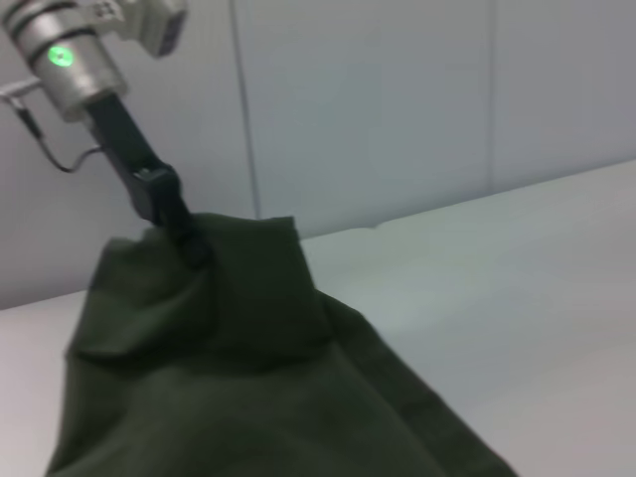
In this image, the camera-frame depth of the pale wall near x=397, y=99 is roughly 867 millimeters.
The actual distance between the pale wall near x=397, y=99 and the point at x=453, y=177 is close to 160 millimeters.
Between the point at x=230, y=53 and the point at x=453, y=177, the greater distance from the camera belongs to the point at x=453, y=177.
